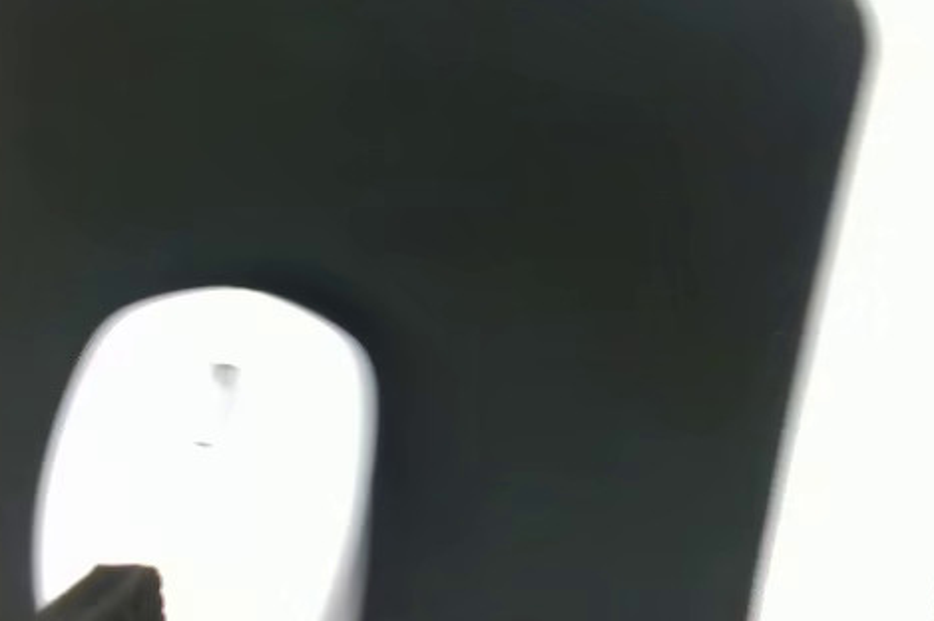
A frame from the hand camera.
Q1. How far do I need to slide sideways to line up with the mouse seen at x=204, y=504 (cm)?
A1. 6.6 centimeters to the left

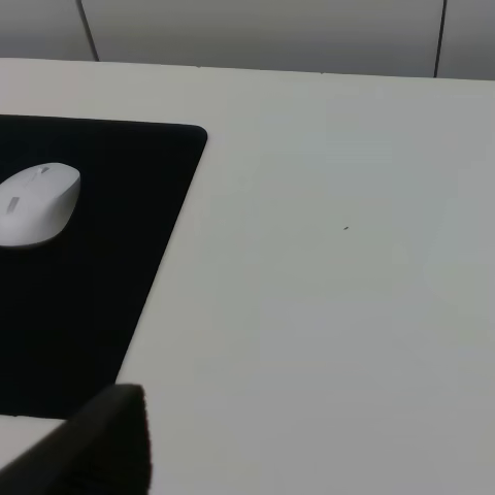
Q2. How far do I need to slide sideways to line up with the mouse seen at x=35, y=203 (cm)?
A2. 21.9 centimeters to the left

